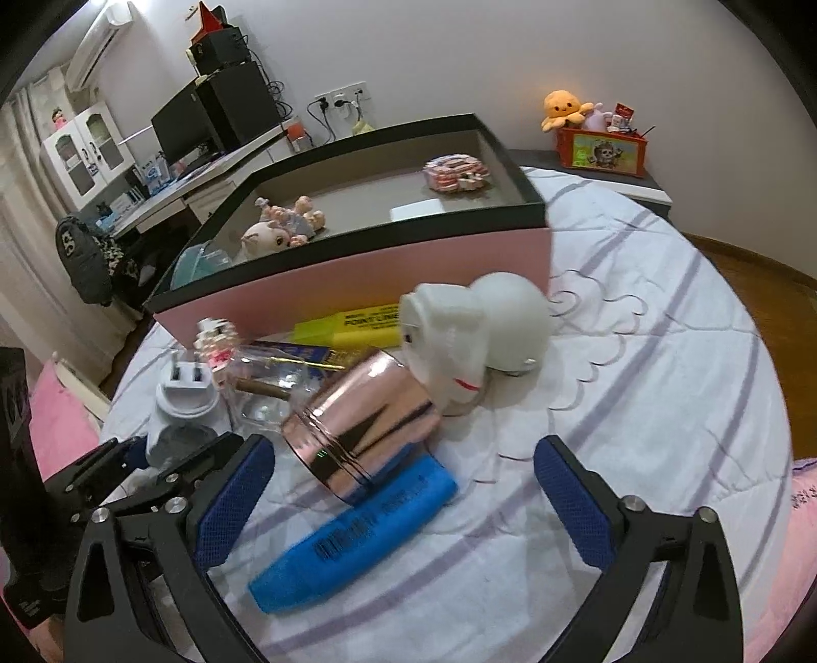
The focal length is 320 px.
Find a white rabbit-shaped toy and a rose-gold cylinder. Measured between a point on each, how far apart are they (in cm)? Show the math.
White rabbit-shaped toy: pixel (474, 336), depth ≈ 11.6 cm
Rose-gold cylinder: pixel (362, 417), depth ≈ 10.9 cm
Gap across the image ≈ 5.0 cm
Depth gap = 11.6 - 10.9 = 0.7 cm
Distance = √(gap across the image² + depth gap²) = √(5.0² + 0.7²) = 5.0 cm
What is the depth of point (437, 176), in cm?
24.4
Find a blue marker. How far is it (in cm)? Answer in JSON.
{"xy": [357, 531], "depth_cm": 10.7}
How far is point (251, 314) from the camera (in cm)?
18.9
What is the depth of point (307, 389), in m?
0.144
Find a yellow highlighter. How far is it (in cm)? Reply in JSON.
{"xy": [347, 326], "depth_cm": 17.2}
